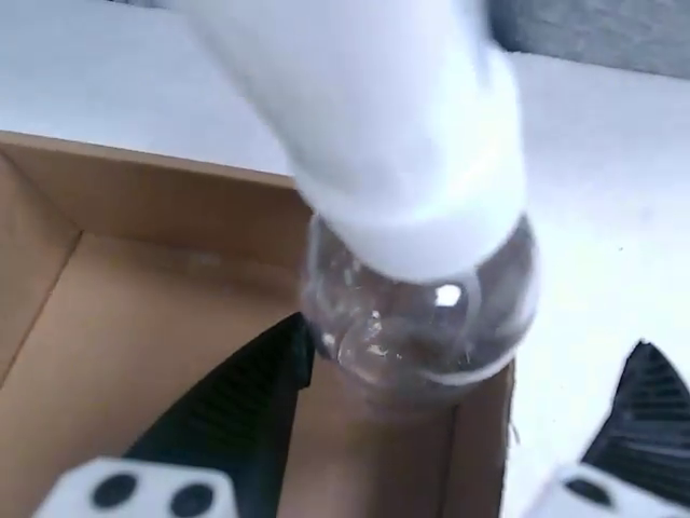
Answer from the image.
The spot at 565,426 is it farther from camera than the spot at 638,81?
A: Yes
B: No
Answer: B
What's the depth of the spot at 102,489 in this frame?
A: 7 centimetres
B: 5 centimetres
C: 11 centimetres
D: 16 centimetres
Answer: A
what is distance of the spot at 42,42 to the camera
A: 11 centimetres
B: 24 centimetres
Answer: B
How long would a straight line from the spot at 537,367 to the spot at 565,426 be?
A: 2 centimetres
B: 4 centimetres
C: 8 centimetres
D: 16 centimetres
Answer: A
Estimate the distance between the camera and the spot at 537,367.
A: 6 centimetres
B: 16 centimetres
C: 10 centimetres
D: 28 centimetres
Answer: B
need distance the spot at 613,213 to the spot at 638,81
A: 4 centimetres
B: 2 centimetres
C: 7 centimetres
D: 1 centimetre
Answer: C
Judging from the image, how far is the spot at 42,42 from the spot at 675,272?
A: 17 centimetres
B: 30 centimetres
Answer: B
